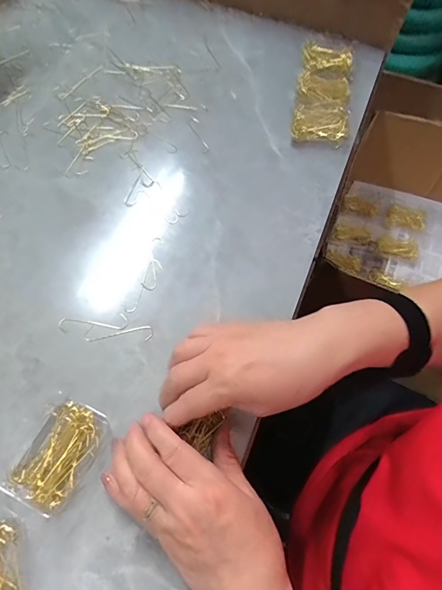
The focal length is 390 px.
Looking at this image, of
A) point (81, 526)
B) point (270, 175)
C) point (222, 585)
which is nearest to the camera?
point (222, 585)

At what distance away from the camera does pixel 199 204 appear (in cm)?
43.5

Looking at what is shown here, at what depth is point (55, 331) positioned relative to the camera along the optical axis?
35.9 centimetres

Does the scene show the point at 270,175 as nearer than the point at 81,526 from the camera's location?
No

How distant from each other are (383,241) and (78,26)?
62.4cm

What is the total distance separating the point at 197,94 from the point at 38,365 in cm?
40.9

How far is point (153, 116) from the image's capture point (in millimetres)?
507

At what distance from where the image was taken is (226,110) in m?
0.518

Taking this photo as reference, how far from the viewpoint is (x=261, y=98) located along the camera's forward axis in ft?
1.745

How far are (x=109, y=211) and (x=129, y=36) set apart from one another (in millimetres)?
348

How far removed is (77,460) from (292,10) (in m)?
0.726

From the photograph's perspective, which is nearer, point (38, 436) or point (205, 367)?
point (205, 367)

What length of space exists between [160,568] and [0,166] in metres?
0.446

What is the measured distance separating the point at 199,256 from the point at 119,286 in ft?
0.283

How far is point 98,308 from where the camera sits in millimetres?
370

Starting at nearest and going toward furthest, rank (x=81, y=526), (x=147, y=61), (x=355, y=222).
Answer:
1. (x=81, y=526)
2. (x=147, y=61)
3. (x=355, y=222)

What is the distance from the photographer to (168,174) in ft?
1.496

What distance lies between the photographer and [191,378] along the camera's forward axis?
0.933 ft

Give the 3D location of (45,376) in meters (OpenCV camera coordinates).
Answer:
(-0.154, 0.072, 0.339)

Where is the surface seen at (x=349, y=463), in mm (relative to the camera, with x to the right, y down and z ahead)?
(127, 166, 382)

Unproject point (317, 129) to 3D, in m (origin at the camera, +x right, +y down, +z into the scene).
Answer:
(0.120, -0.204, 0.478)

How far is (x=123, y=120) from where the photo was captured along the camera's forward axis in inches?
19.60

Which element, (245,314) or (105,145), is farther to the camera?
(105,145)
